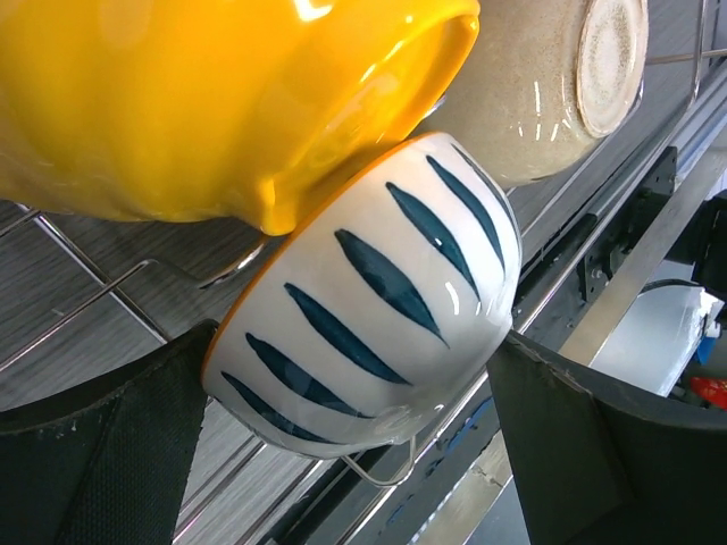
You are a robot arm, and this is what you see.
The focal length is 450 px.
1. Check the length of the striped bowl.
About 8.7 cm.
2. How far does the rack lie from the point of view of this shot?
About 22.1 cm.
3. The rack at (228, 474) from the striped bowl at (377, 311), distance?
About 17.2 cm.
